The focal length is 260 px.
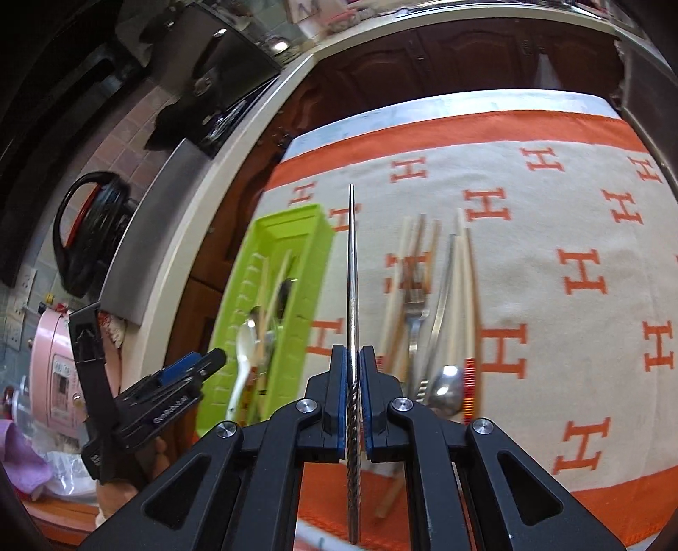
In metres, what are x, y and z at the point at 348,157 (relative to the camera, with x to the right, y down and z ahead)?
(-0.003, -0.212, 0.375)

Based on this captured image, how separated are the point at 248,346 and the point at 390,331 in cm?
17.0

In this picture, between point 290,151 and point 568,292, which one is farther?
point 290,151

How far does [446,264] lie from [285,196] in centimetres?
30.2

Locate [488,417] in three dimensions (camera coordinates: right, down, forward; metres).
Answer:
(0.109, 0.100, 0.167)

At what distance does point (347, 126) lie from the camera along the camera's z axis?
42.8 centimetres

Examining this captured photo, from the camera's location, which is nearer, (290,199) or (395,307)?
(395,307)

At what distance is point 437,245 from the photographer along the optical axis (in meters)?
0.25

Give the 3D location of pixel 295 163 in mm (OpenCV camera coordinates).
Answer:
(-104, -244, 447)

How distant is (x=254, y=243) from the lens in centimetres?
34.0

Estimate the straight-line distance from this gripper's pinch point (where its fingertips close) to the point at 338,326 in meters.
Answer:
0.14

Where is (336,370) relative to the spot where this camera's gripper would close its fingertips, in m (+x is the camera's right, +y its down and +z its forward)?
(-0.007, -0.006, -0.032)

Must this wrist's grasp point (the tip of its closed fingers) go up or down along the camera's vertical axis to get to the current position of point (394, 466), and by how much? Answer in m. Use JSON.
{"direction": "down", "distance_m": 0.115}

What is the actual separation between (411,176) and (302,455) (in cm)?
31.5

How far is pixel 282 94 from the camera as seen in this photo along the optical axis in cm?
51.4

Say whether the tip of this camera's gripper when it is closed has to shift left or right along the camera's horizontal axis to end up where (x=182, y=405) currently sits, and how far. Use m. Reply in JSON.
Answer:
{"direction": "left", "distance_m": 0.128}

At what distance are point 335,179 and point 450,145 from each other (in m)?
0.18

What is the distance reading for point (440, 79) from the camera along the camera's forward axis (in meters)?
0.61

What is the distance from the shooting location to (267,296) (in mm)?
334

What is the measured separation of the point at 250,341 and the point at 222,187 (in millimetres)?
300

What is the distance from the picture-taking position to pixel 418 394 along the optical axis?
20.0 cm

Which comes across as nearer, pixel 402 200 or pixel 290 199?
pixel 402 200

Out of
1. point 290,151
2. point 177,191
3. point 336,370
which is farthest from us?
point 290,151

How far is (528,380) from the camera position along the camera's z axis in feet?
0.53

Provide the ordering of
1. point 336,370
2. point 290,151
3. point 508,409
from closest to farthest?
point 336,370 < point 508,409 < point 290,151

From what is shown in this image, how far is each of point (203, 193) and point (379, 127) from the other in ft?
1.07

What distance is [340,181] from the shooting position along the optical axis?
1.174 ft
